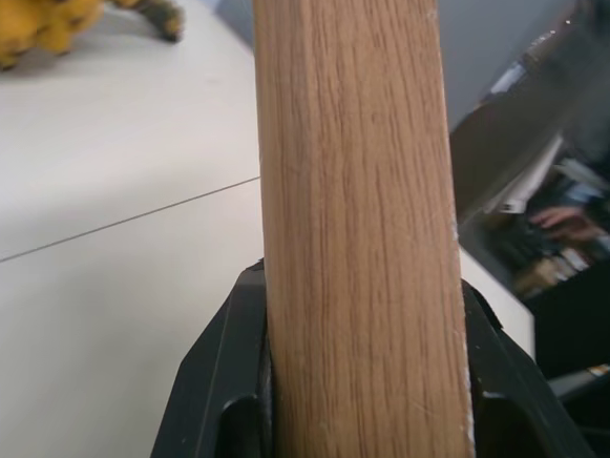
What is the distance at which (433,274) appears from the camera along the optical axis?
6.2 cm

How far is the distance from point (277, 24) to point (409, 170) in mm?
33

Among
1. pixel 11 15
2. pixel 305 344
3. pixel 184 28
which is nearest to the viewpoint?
pixel 305 344

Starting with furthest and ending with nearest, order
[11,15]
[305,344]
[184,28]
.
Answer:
[184,28] > [11,15] > [305,344]

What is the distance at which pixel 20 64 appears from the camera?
0.33 meters

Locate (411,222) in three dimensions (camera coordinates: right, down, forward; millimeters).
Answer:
(16, -1, 62)

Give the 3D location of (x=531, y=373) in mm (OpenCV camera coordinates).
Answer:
(35, 23, 63)

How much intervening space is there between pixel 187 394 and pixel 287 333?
1.7cm

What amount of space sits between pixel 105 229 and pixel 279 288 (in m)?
0.24

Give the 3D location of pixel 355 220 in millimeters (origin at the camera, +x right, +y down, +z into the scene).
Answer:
(7, -1, 62)

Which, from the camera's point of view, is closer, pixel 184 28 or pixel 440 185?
pixel 440 185

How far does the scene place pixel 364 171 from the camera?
6.3cm

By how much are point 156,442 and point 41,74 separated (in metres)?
0.37

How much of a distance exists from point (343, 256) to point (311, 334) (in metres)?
0.01

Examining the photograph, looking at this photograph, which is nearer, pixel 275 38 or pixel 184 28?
pixel 275 38

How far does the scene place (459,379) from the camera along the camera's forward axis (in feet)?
0.20

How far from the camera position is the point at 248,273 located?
84 millimetres

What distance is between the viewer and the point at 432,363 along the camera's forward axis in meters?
0.06

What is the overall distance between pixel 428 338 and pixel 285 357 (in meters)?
0.02

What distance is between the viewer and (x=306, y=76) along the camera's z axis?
66 millimetres

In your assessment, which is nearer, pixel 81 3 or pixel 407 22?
pixel 407 22

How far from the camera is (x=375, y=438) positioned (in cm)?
5.8

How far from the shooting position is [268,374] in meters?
0.07
